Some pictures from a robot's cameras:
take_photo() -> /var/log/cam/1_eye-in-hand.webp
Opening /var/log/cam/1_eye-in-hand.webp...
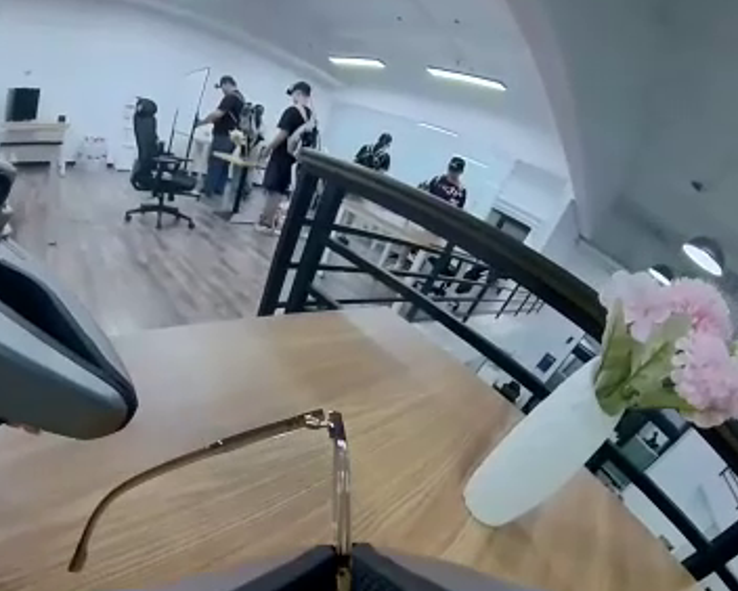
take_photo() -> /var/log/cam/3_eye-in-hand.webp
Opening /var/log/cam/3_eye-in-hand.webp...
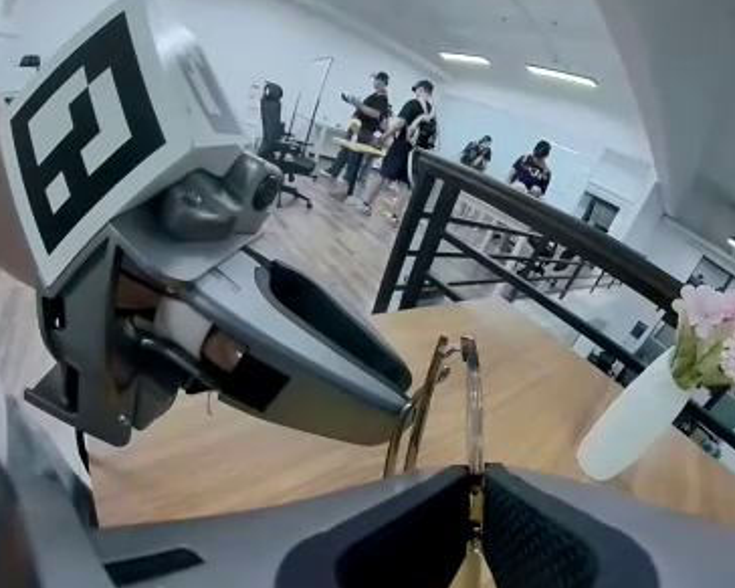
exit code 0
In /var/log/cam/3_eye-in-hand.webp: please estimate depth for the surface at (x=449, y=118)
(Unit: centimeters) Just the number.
539

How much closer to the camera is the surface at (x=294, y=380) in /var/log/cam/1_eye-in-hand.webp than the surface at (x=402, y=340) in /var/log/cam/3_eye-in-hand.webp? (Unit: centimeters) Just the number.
11

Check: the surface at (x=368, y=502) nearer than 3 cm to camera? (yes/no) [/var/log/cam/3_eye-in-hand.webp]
No

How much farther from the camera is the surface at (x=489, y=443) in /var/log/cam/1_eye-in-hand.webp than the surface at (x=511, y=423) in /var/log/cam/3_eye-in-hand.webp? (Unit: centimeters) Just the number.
6

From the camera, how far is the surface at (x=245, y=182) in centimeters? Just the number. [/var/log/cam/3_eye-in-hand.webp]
13

